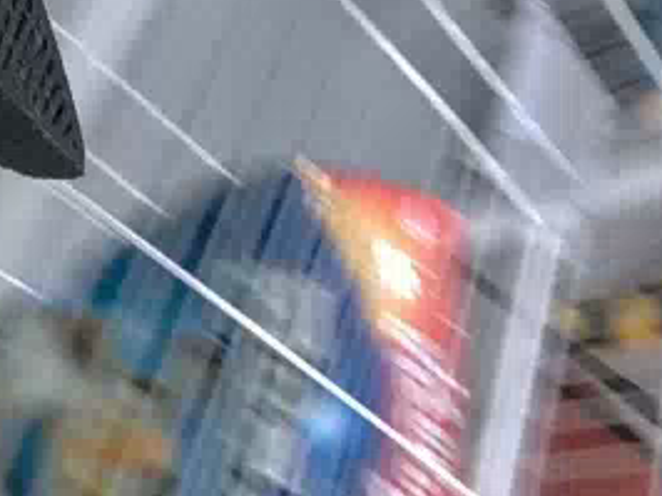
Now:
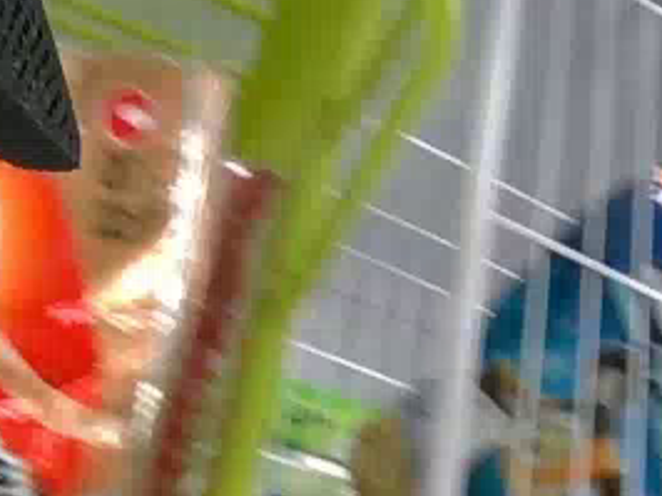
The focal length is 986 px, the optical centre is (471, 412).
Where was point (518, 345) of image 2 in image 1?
[111, 305]
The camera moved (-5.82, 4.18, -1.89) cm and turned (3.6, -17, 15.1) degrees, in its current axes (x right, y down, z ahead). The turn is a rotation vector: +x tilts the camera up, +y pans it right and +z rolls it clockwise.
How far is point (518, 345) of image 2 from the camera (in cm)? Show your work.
In image 1: (111, 305)
Lens distortion: small
With the camera's turn undone = (111, 305) rotated by (-3.6, 17, -15.1) degrees = (409, 426)
Disparity in x = 409 - 518 = -109 px
Pixels from centre = 409 - 471 = -62 px
Depth = (focal length * move right - pixels from centre * move ahead) / disparity = (986 * (-5.82) - (-62) * (-1.89)) / (-109) = (-5738.52 - 117.18) / (-109) = -5855.7 / (-109) = 53.7 cm
